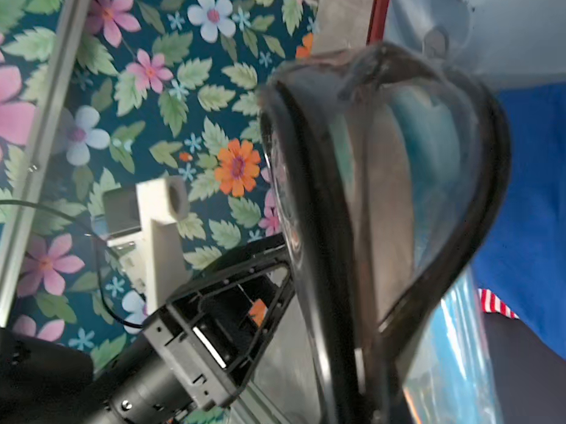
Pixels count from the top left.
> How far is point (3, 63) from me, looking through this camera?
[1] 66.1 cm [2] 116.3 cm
1
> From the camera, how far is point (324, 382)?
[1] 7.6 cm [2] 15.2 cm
1
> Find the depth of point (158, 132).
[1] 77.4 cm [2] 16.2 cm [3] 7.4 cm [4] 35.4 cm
1
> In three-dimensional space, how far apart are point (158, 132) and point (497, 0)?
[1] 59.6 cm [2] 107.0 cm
1
